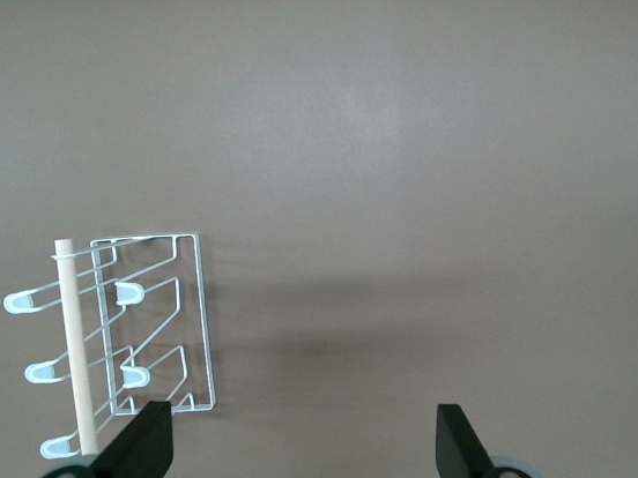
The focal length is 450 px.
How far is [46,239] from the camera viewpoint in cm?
57.0

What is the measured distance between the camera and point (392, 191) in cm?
54.1

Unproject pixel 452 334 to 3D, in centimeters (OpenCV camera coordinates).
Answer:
(16.8, 12.0, 55.6)

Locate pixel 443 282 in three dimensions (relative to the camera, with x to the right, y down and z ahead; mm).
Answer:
(154, 54, 550)

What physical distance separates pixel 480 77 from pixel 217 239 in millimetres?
371

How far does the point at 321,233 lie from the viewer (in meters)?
0.55

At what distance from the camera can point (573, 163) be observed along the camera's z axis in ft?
1.73

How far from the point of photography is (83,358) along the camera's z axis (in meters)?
0.41

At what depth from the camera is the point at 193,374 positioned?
0.58 metres

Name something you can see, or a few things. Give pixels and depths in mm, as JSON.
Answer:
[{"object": "rack", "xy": [151, 325], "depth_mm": 575}]

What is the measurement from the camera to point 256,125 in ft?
1.78

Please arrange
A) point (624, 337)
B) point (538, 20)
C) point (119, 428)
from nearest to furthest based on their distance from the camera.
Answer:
1. point (538, 20)
2. point (624, 337)
3. point (119, 428)

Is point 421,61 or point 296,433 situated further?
point 296,433

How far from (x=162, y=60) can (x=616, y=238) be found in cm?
59.1

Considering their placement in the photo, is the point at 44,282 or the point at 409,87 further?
the point at 44,282

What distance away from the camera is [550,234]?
53.7 centimetres

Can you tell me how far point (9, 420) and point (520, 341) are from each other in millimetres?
673

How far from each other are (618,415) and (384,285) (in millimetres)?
348
